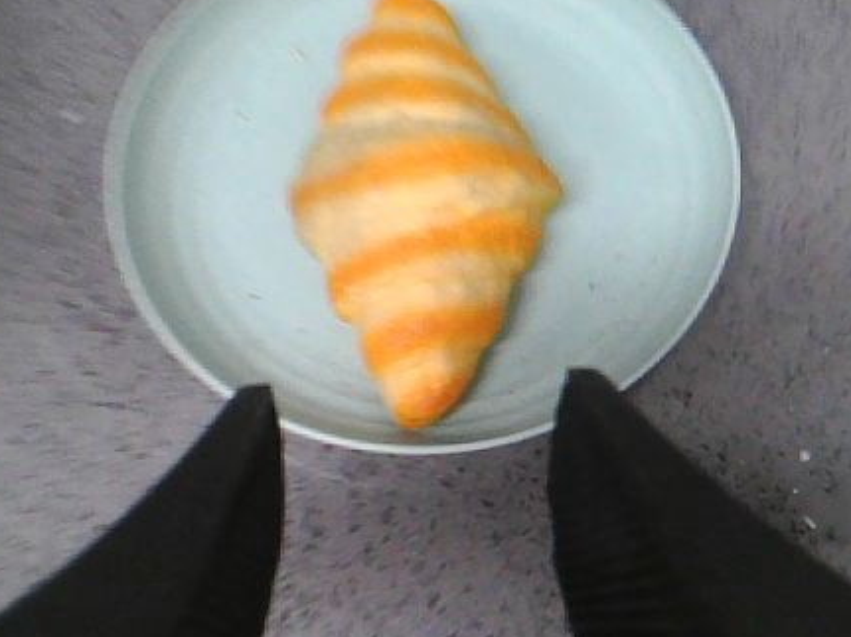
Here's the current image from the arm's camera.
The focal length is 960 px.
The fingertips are 18.3 cm off the countertop.
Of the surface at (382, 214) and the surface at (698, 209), the surface at (382, 214) is higher.
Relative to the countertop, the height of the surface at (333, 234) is 3.6 cm.
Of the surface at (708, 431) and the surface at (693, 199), the surface at (708, 431) is lower.
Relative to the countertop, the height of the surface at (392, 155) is 4.8 cm.
